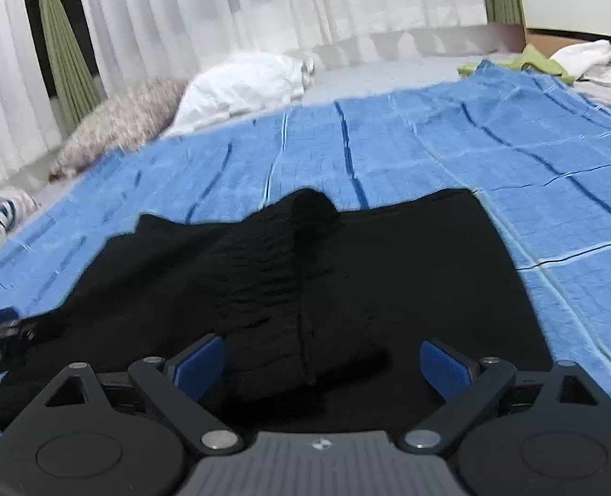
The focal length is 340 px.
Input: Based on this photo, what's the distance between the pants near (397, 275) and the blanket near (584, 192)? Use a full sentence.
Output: The straight-line distance between the pants near (397, 275) and the blanket near (584, 192) is 0.226 meters.
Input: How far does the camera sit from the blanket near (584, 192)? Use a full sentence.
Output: Measured from the camera, the blanket near (584, 192) is 0.249 meters away.
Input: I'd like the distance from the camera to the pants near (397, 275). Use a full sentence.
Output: The estimated depth of the pants near (397, 275) from the camera is 0.196 meters.
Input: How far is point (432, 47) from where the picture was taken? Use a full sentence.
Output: Point (432, 47) has a depth from the camera of 1.450 meters.
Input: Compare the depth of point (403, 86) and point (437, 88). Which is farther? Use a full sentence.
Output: From the camera's viewpoint, the farther of point (403, 86) and point (437, 88) is point (403, 86).
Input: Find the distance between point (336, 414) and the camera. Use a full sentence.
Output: From the viewpoint of this photo, point (336, 414) is 0.134 meters away.
